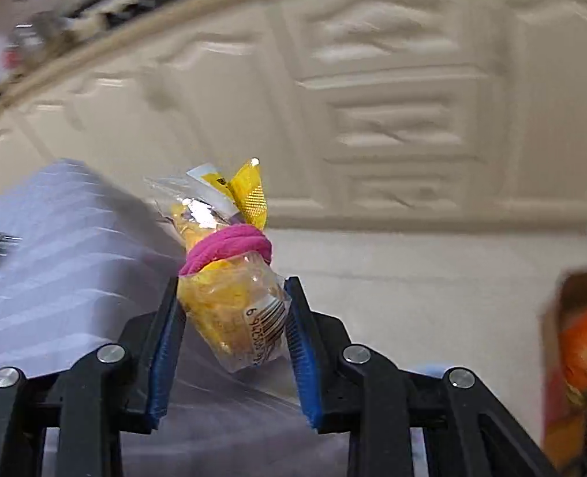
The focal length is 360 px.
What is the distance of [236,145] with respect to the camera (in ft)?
3.097

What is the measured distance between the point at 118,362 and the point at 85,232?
0.257 metres

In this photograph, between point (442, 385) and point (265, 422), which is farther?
point (265, 422)

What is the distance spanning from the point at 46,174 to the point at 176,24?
48.9 cm

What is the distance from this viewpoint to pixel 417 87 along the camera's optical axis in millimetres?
666

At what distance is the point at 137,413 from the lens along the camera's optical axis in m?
0.063

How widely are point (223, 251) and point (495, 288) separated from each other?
3.151 feet

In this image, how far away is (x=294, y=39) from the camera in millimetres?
651

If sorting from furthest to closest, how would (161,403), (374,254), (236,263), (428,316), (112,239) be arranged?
(374,254) > (428,316) > (112,239) > (236,263) > (161,403)

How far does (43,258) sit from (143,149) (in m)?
0.884

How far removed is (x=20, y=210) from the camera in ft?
1.192

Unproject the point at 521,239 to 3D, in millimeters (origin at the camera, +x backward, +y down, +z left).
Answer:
(-918, 22, -694)

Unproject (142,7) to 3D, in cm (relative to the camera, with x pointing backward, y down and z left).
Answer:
(-75.2, -62.4, 39.0)

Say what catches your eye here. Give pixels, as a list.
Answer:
- cardboard box [578, 304]

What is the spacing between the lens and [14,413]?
4.8 cm

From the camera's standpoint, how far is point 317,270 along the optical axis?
1079 mm

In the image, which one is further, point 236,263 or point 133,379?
point 236,263

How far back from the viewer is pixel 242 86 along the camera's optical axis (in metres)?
0.781
